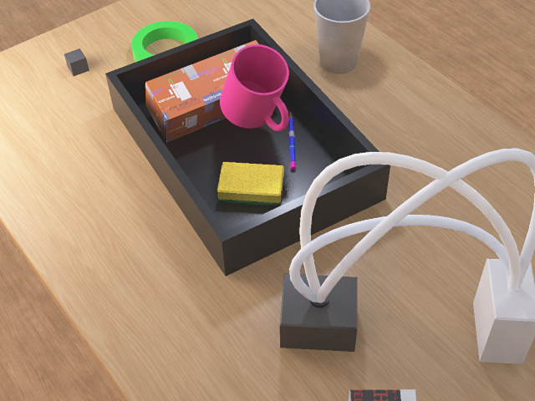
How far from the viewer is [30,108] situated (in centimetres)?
128.6

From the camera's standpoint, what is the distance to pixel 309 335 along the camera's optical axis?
960 mm

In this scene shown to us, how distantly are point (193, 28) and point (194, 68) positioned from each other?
228 mm

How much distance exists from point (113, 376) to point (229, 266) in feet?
0.67

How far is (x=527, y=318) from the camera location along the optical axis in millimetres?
893

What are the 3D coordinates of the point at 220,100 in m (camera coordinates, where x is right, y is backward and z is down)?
(-0.070, -1.183, -0.148)

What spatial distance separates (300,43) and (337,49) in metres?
0.12

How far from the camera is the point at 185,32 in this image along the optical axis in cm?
136.4

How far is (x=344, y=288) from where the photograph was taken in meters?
0.98

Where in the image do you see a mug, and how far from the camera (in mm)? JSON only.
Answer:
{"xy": [259, 78], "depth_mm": 1191}

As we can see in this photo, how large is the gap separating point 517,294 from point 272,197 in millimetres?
365

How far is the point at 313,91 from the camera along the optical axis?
3.885 ft

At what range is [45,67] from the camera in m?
1.35

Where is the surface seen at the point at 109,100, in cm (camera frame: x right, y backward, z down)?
(-25.5, -129.3, -16.2)

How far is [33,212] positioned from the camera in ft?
3.75

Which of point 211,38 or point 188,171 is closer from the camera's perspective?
point 188,171

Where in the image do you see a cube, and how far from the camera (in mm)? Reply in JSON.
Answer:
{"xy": [76, 62], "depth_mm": 1318}

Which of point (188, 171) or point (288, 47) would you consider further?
point (288, 47)

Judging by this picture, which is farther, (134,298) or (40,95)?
(40,95)
